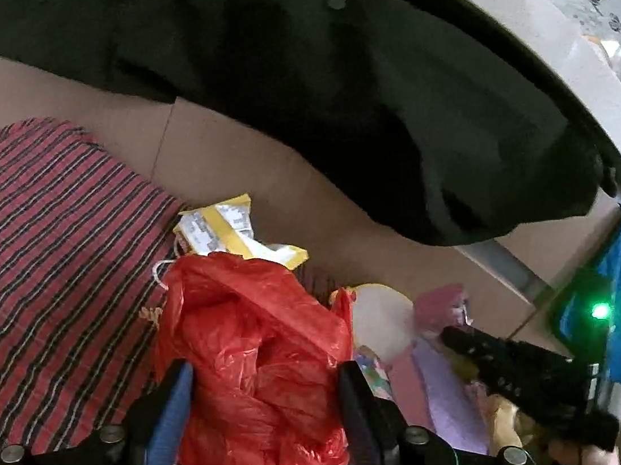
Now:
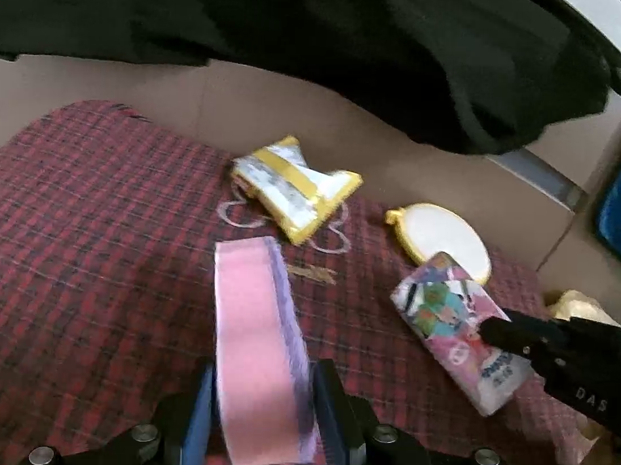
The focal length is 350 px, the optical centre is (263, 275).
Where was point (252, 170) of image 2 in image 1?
[194, 229]
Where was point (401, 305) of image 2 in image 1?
hidden
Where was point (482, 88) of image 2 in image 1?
[460, 174]
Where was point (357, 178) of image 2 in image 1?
[303, 254]
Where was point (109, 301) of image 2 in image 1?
[18, 353]
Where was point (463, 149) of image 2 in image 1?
[425, 237]
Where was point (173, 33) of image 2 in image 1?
[144, 62]
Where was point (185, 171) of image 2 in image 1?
[127, 216]
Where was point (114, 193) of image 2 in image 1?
[49, 229]
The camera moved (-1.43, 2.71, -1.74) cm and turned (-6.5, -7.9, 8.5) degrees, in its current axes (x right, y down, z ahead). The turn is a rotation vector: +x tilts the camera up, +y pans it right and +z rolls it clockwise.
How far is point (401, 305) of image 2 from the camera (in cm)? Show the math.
Match in image 1: hidden, so can't triangulate
Depth by eye: about 23.1 cm
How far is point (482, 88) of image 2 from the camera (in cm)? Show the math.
Match in image 1: (460, 174)
Lens distortion: too large to triangulate
Depth by eye: about 20.8 cm
